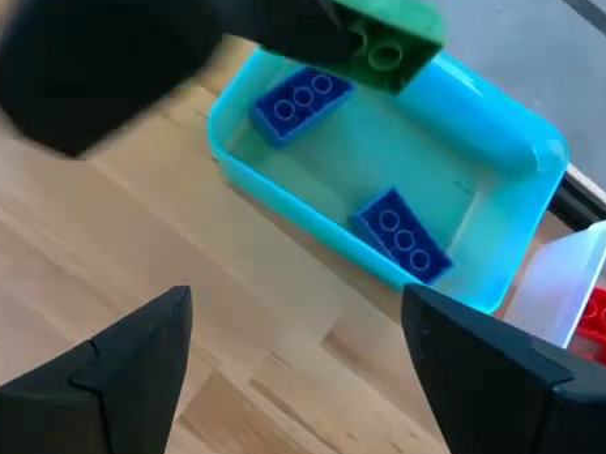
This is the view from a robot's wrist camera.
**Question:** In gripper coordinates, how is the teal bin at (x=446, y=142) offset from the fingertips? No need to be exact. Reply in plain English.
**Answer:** Looks like 0.12 metres to the right, 0.01 metres up and 0.22 metres forward.

